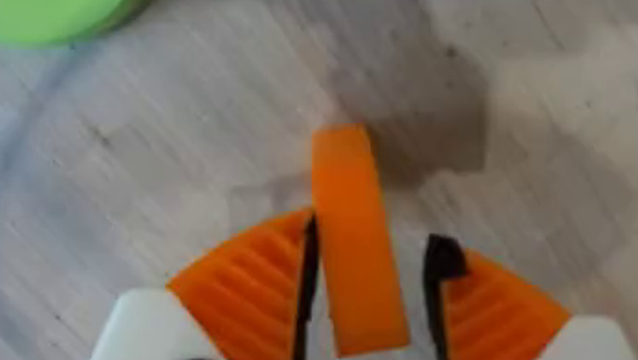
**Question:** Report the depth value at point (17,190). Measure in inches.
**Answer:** about 9.9 in

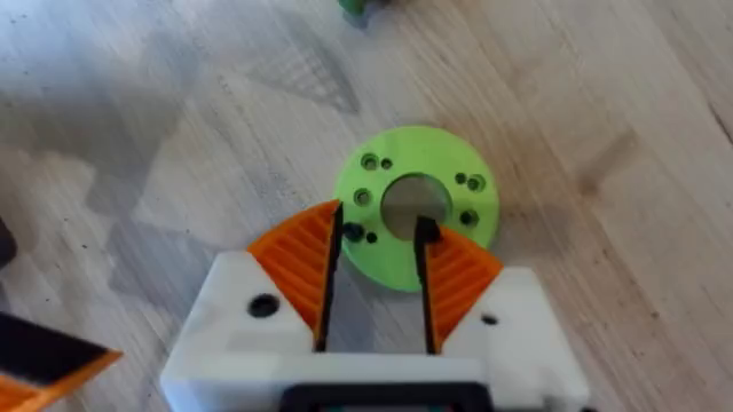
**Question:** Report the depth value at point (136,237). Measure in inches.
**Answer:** about 9.3 in

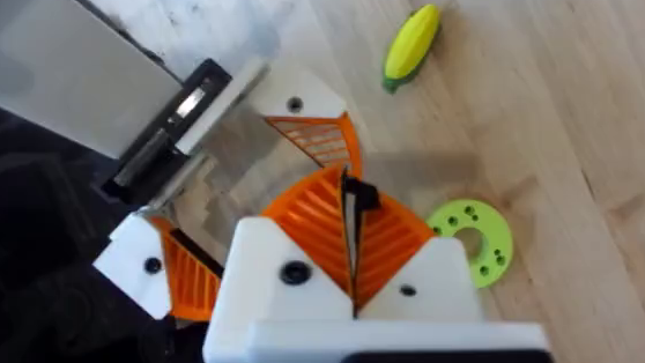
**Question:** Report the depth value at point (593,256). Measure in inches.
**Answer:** about 16.5 in

